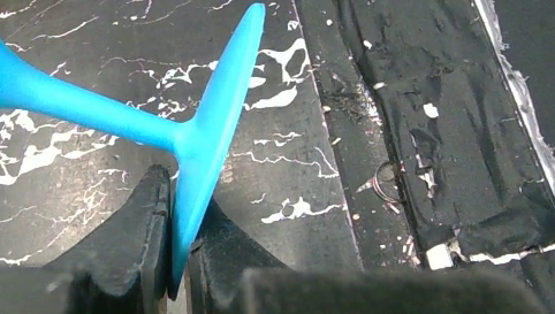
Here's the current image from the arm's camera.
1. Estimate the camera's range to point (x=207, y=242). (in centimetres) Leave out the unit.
9.0
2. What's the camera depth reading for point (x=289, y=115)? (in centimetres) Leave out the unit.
28.7
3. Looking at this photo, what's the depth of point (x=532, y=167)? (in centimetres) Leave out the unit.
26.4
